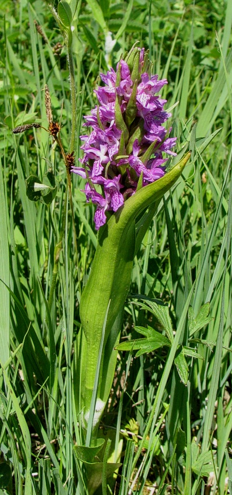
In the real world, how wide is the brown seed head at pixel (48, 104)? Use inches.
0.1
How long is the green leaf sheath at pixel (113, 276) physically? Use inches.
4.3
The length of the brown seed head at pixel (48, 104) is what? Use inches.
0.7
